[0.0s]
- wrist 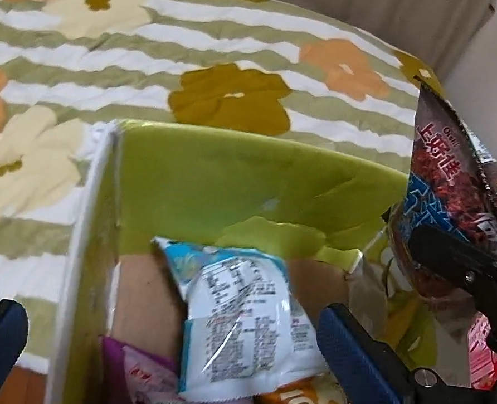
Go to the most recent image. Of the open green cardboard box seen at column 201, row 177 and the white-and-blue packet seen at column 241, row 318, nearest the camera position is the white-and-blue packet.
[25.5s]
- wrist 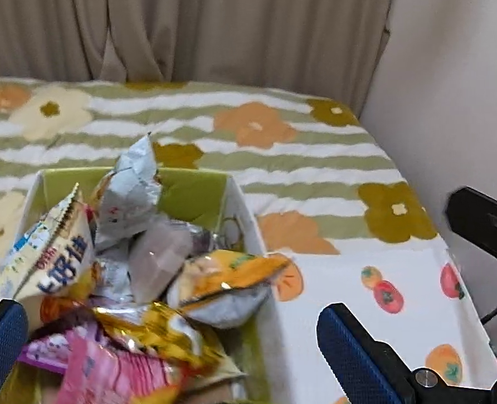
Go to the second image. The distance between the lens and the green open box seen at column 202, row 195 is 451 mm.
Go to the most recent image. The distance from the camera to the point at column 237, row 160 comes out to 994 mm.
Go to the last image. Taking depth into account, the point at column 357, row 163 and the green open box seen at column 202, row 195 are 806 mm apart.
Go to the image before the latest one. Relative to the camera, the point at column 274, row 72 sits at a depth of 774 mm.
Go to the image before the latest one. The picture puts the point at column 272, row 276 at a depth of 220 mm.
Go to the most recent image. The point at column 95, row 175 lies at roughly 389 mm from the camera.
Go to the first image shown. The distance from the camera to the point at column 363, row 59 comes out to 957 mm.
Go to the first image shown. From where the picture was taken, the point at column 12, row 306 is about 85 mm away.
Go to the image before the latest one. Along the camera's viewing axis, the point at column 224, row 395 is 171 mm out.
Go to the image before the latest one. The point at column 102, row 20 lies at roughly 685 mm from the camera.
